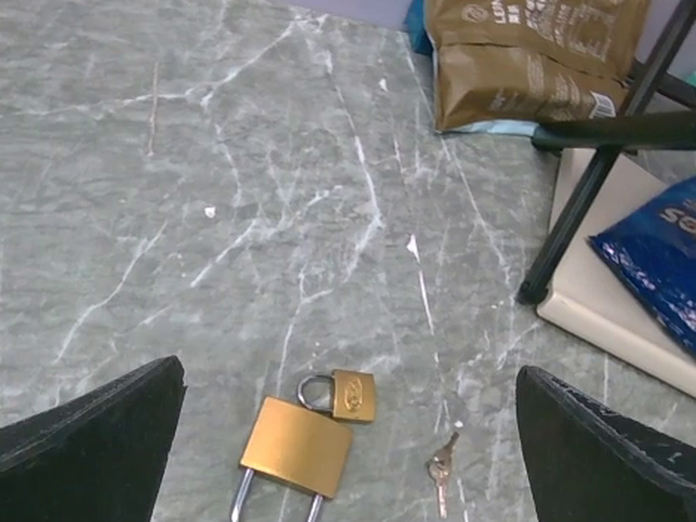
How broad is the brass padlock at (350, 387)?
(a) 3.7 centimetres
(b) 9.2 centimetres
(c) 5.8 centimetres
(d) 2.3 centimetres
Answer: a
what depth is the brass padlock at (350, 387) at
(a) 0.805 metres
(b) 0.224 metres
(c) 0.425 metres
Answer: c
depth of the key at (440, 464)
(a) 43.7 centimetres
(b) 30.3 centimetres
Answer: a
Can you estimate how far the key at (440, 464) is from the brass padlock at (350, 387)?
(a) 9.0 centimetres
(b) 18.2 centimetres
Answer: a
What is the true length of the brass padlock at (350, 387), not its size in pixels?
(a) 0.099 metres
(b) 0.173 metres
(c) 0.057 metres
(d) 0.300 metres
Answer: c
